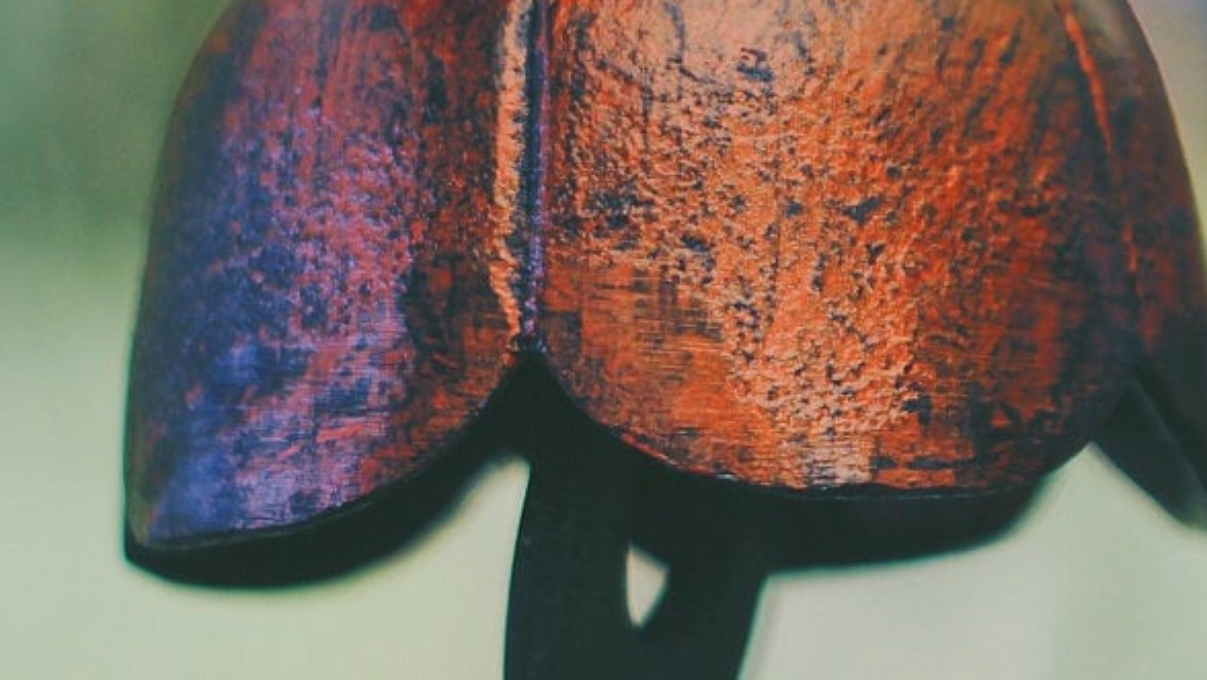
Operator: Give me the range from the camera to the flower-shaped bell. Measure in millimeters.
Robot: 152 mm
